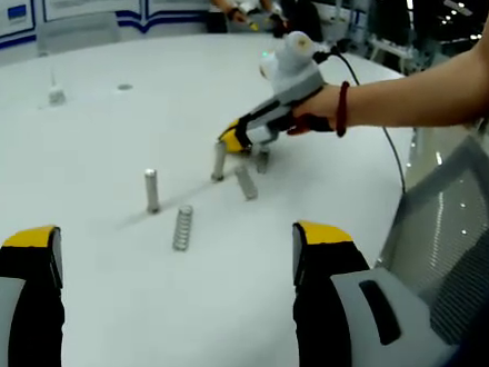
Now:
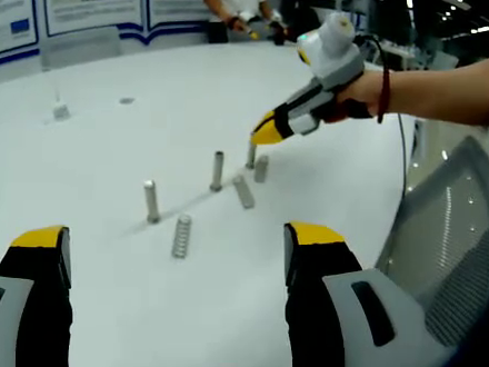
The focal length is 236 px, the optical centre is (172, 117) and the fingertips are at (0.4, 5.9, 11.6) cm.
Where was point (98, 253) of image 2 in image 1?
[95, 245]
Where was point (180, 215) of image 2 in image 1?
[181, 205]
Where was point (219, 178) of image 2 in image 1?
[221, 167]
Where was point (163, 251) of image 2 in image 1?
[164, 243]
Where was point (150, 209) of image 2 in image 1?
[150, 199]
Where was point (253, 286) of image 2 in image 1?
[256, 281]
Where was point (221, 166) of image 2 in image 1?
[223, 155]
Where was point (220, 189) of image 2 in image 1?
[222, 179]
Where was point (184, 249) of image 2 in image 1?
[185, 241]
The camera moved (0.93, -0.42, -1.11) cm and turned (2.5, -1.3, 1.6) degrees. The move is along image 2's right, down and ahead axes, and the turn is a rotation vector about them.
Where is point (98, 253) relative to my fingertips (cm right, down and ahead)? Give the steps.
Same point in image 1: (95, 245)
Lens distortion: too large to triangulate
Depth by eye ≈ 21.5 cm
Right of the camera ≈ -8.0 cm
Down from the camera ≈ 14.6 cm
From the fingertips = (right, down, depth) − fingertips = (-8.0, 14.6, 21.5) − (0.4, 5.9, 11.6) = (-8.4, 8.7, 9.9) cm
Is that point where the fingertips would close? no
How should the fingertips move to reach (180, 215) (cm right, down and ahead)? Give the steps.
Same point in image 1: (181, 205)
Lens distortion: small
Without the rotation = (181, 205) rotated by (-2.5, 1.3, -1.6) degrees = (189, 217)
Disparity in x = 189 − 180 = 9 px, too small to triangulate
Depth by eye ≈ 26.9 cm
Right of the camera ≈ 1.0 cm
Down from the camera ≈ 11.9 cm
From the fingertips = (right, down, depth) − fingertips = (1.0, 11.9, 26.9) − (0.4, 5.9, 11.6) = (0.6, 6.0, 15.3) cm
Is that point where the fingertips would close? no
